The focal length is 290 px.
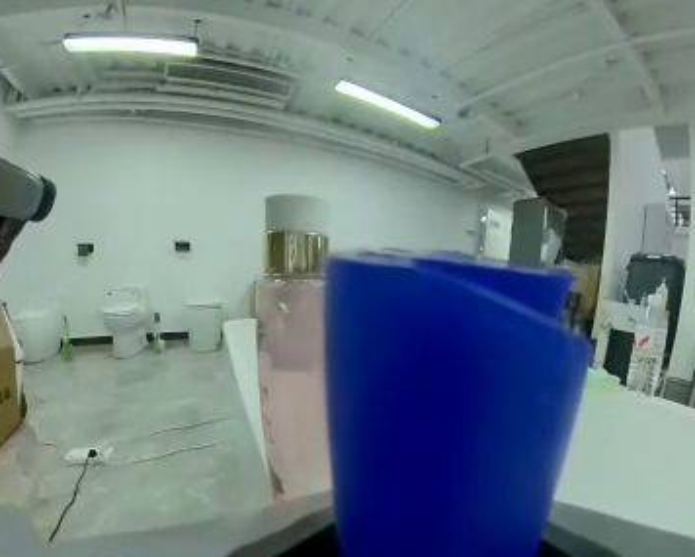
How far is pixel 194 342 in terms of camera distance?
2987 mm

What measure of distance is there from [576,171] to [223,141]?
4.395m

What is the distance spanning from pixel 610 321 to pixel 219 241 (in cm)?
406.1

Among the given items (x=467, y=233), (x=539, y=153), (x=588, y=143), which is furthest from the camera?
(x=467, y=233)

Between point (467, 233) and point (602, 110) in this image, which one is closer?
point (602, 110)

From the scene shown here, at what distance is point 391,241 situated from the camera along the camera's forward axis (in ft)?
14.514

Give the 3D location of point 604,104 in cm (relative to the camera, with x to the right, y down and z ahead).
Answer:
(234.6, -193.0, 214.2)

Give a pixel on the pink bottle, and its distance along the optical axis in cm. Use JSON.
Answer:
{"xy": [289, 370], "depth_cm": 16.1}

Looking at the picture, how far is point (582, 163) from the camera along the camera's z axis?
297.3 cm

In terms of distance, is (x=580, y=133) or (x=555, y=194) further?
(x=555, y=194)

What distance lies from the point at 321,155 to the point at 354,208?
0.826 metres

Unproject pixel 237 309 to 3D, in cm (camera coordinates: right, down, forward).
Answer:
(-137.0, 34.9, 372.1)

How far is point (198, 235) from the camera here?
3.545 metres

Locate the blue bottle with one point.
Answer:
(444, 446)

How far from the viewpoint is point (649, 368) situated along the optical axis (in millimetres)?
393

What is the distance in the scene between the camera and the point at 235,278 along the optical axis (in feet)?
12.176

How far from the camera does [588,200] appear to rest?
3.178 metres

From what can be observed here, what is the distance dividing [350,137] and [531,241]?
2.545m

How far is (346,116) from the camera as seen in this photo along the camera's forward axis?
12.749 ft
